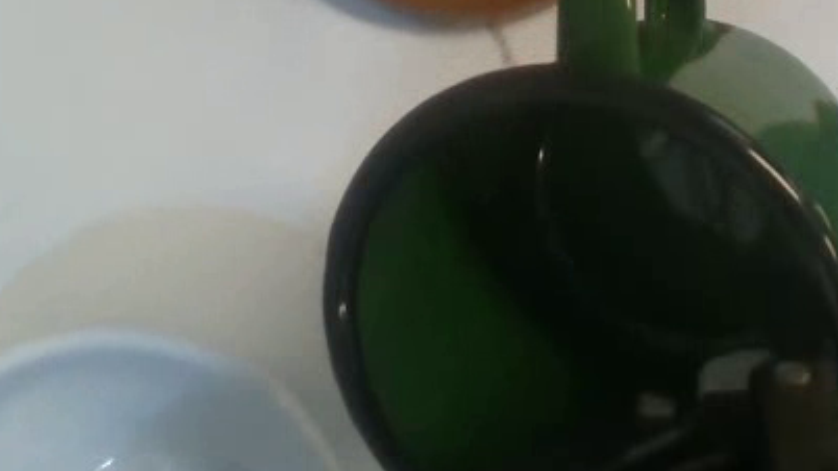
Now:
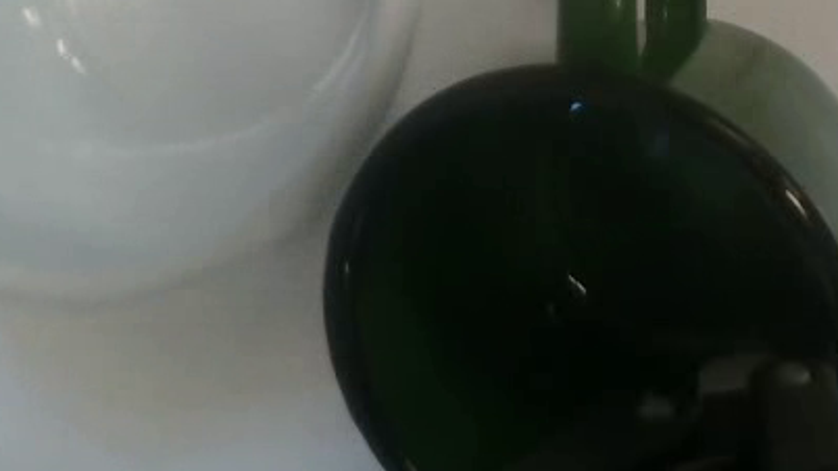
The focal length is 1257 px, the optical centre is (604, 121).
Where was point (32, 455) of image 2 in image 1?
out of view
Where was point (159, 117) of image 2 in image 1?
out of view
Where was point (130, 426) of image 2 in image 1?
out of view
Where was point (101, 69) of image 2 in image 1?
out of view
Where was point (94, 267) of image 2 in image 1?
out of view
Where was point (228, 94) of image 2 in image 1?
out of view
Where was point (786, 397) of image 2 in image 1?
on the gripper
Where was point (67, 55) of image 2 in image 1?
out of view
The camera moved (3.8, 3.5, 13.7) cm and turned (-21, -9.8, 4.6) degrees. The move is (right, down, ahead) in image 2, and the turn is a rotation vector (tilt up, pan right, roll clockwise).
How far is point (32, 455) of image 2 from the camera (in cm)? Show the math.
In image 1: out of view, so can't triangulate
Depth ≈ 33.4 cm
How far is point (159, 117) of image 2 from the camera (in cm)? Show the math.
In image 1: out of view, so can't triangulate
Depth ≈ 30.5 cm
